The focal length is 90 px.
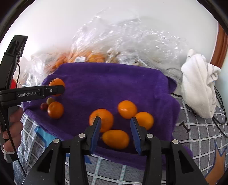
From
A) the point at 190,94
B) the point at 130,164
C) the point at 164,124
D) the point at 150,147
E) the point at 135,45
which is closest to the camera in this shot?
the point at 150,147

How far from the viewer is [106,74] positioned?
241mm

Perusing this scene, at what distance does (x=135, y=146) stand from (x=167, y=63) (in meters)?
0.291

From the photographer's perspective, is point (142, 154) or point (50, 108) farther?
point (50, 108)

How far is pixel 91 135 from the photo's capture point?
76 mm

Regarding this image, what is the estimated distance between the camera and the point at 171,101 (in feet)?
0.442

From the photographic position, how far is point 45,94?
0.097 meters

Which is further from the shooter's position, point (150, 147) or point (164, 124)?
point (164, 124)

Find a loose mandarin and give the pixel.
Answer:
(102, 119)

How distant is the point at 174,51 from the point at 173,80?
12.2cm

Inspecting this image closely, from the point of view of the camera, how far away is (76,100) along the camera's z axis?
19.7 cm

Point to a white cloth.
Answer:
(199, 85)

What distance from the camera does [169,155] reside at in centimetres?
5.3

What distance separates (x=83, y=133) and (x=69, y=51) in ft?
1.205

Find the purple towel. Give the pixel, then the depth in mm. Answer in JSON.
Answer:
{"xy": [108, 79], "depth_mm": 234}

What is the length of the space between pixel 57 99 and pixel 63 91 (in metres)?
0.058

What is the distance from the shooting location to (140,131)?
8.3 cm

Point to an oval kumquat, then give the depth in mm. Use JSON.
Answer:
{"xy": [115, 139], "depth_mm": 116}

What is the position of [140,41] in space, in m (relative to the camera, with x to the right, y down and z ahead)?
(0.082, -0.183, 0.238)

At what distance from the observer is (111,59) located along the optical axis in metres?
0.254

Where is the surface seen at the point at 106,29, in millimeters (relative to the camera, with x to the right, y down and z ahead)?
(-34, -242, 244)
